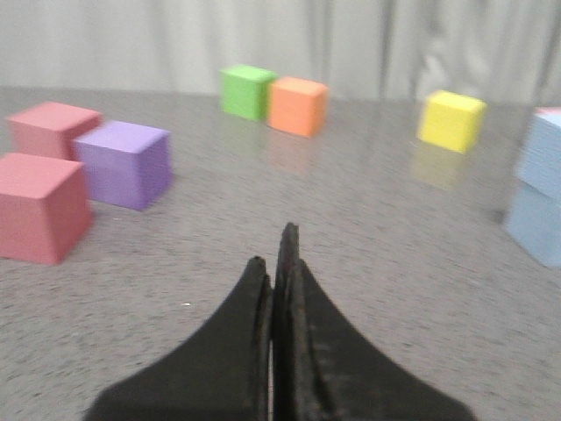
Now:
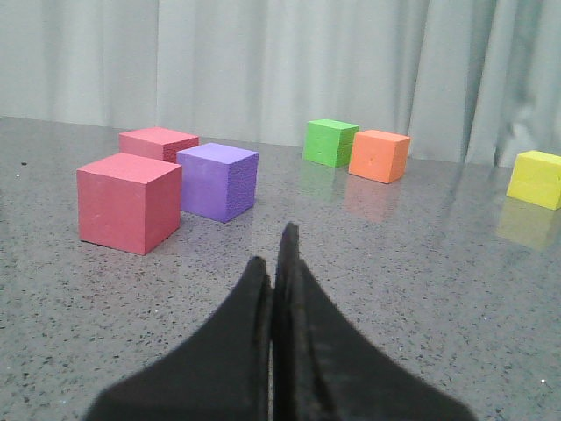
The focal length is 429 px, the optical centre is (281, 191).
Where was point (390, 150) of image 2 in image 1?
[308, 104]
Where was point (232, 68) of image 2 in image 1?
[134, 12]
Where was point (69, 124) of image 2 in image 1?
out of view
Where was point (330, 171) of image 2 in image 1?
[249, 126]
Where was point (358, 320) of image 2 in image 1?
hidden
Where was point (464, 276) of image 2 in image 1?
[373, 244]
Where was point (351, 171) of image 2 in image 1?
[271, 125]
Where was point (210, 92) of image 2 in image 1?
[112, 40]
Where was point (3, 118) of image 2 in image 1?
out of view
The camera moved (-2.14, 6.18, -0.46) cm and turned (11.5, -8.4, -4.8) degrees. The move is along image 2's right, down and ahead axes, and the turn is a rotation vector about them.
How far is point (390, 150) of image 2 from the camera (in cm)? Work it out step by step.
Same point in image 1: (308, 104)
Lens distortion: small
Without the rotation = (308, 104) rotated by (-11.5, 8.4, 4.8) degrees = (375, 196)
Disparity in y = 196 − 150 = 46 px
Pixels from centre = 196 − 191 = 5 px
Depth = (focal length × move down − pixels from centre × move ahead) ÷ disparity = (429 × 6.18 − 5 × (-0.46)) ÷ 46 = (2651.22 − (-2.3)) ÷ 46 = 2653.52 ÷ 46 = 57.7 cm
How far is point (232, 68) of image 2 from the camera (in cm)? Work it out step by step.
Same point in image 1: (134, 12)
Lens distortion: small
Without the rotation = (134, 12) rotated by (-11.5, 8.4, 4.8) degrees = (218, 103)
Disparity in y = 103 − 68 = 35 px
Pixels from centre = 103 − 191 = -88 px
Depth = (focal length × move down − pixels from centre × move ahead) ÷ disparity = (429 × 6.18 − (-88) × (-0.46)) ÷ 35 = (2651.22 − 40.48) ÷ 35 = 2610.74 ÷ 35 = 74.6 cm
